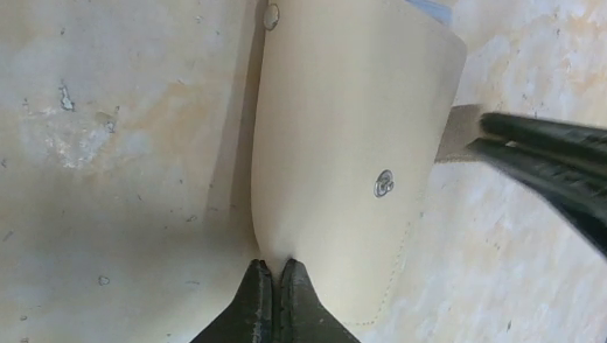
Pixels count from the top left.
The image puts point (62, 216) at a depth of 4.5 inches.
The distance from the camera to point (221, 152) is 5.5 inches.
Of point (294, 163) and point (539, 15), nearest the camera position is point (294, 163).
